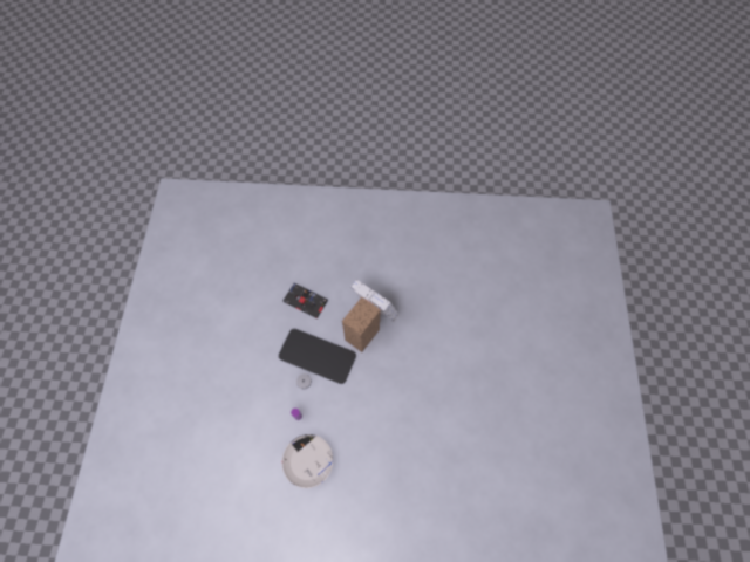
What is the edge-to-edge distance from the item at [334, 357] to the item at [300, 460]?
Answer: ~11.7 cm
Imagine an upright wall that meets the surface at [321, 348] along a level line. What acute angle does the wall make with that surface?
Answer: ~90 degrees
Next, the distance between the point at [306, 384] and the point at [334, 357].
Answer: ~8.3 cm
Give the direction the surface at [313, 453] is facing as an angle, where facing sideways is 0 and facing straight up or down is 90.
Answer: ~90 degrees
